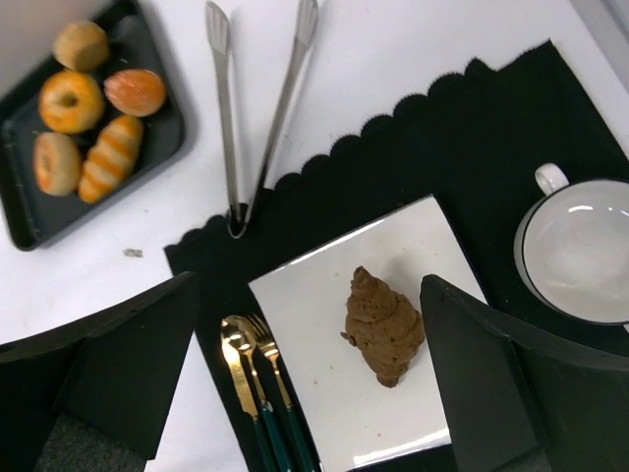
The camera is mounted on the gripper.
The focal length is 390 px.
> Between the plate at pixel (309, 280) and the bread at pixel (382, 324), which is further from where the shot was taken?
the plate
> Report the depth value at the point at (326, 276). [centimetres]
39.3 centimetres
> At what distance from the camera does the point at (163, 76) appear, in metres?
0.475 metres
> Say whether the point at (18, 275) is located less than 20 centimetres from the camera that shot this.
no
